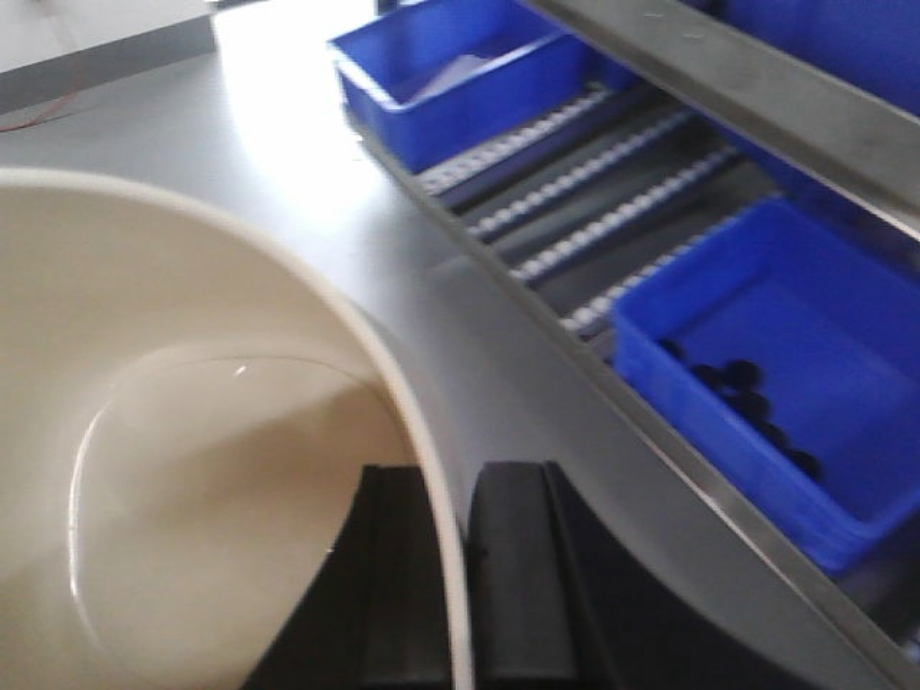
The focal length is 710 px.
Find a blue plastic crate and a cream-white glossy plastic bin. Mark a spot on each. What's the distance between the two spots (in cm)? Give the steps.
Blue plastic crate: at (774, 293), depth ~ 137.4 cm
Cream-white glossy plastic bin: at (199, 398), depth ~ 17.7 cm
Difference across the image ~ 67.3 cm
Depth difference = 137.4 - 17.7 = 119.7 cm
Straight-line distance = sqrt(difference across the image**2 + depth difference**2) = sqrt(67.3**2 + 119.7**2) = 137.3 cm
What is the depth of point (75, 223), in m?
0.137
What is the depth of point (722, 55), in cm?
63.0
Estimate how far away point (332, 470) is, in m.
0.178
